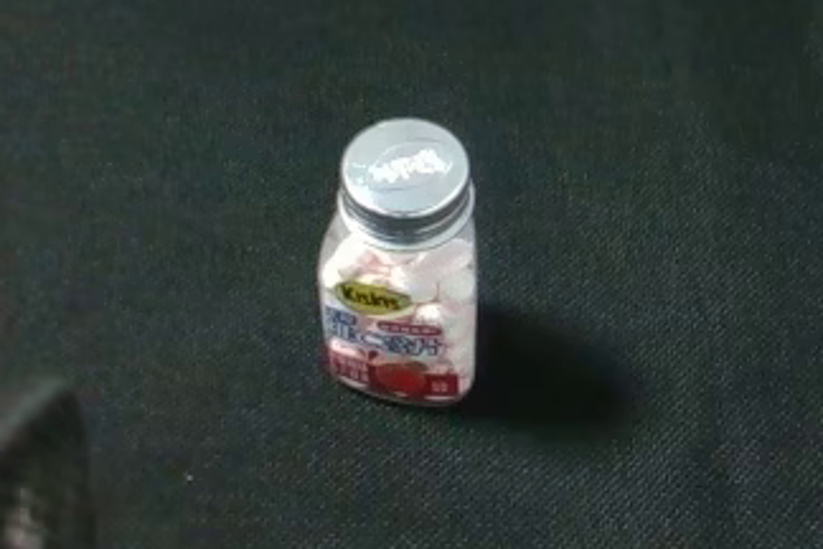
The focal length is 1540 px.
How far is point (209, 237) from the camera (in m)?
0.453
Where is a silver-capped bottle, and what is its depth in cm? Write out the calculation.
Location: (402, 265)
Edges: (318, 261), (476, 261)
Span in pixels = 476 - 318 = 158 px
Actual span ≈ 3.9 cm
Distance from the camera = focal length × actual span / span in pixels = 1540 × 3.9 / 158 = 38.0 cm
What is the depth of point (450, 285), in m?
0.389
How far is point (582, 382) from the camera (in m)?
0.433
